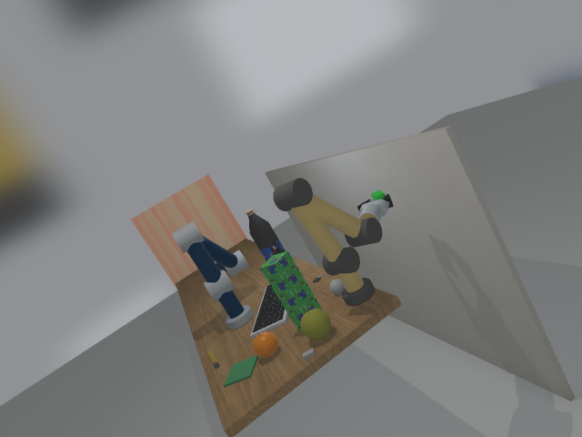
Measured from the camera, the farther of the spot at column 412, row 371 and the tile at column 241, row 370 is the spot at column 412, row 371.
The box at column 289, row 286 has a depth from the camera of 114 cm.
The distance from the camera to the spot at column 294, row 288 is 115 cm.
From where the picture was taken, the keyboard at column 269, row 313 is about 139 cm away.
The spot at column 540, row 251 sits 212 cm from the camera.
The estimated distance from the keyboard at column 269, row 313 to the spot at column 294, row 288 is 28 cm.
Depth-wise, of the spot at column 546, row 287 and the spot at column 317, row 288, the nearer is the spot at column 317, row 288.
